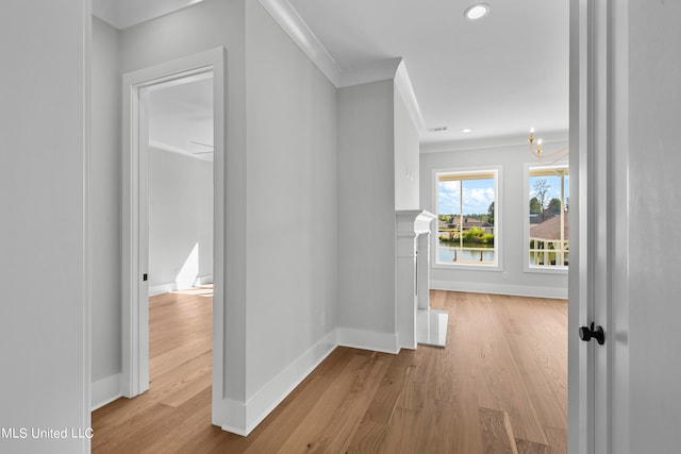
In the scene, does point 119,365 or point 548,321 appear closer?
point 119,365

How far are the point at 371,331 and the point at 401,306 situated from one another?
381 millimetres

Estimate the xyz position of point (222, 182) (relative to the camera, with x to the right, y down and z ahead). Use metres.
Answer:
(-0.70, -0.27, 1.84)

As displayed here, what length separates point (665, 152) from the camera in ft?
1.60

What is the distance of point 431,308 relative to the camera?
14.8 ft

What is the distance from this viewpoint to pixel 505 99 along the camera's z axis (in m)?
3.87

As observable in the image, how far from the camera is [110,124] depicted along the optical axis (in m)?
2.13

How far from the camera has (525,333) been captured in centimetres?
349

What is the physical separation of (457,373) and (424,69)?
9.40 feet

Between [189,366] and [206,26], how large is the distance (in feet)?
8.44

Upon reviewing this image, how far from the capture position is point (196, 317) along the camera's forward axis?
4152mm

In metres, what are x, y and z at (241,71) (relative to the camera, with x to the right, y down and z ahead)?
(-0.58, -0.91, 1.81)

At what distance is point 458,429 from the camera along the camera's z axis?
1.82 meters

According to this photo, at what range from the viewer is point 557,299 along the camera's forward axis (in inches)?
201

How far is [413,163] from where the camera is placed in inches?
166

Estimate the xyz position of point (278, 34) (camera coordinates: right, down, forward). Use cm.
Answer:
(-44, -135, 217)

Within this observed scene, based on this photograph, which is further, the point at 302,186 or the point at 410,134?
the point at 410,134

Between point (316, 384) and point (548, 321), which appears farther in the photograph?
point (548, 321)

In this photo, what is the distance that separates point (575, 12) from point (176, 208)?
6.62 meters

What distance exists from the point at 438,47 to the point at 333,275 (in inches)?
91.1

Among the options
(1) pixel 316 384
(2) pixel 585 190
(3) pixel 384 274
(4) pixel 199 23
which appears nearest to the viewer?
(2) pixel 585 190

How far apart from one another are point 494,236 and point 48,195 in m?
6.11

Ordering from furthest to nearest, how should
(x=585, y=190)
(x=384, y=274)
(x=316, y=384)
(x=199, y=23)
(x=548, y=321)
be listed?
1. (x=548, y=321)
2. (x=384, y=274)
3. (x=316, y=384)
4. (x=199, y=23)
5. (x=585, y=190)
